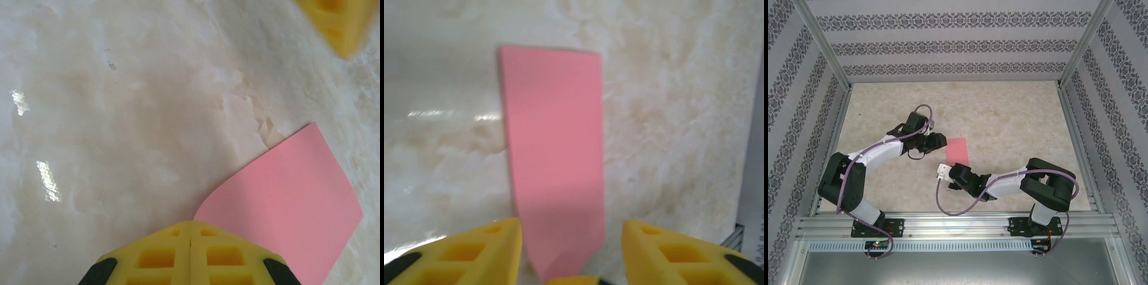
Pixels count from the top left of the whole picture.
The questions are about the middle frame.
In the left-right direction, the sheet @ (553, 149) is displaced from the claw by 0.6 inches to the left.
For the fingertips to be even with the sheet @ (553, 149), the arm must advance 4.0 inches.
